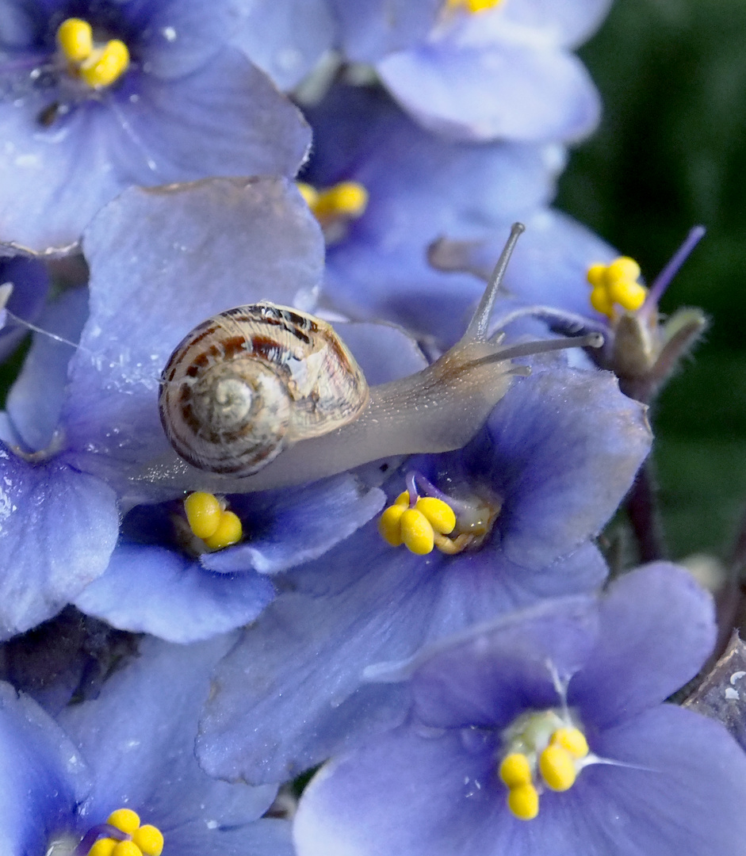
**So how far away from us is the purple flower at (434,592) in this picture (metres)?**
0.109 m.

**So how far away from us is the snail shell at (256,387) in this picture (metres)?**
0.107 m.

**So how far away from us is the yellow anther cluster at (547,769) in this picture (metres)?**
0.100 m.

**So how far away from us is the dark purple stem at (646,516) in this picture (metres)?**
0.129 m.

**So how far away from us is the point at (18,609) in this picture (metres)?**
0.104 m.

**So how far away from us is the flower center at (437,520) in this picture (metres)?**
0.106 m.

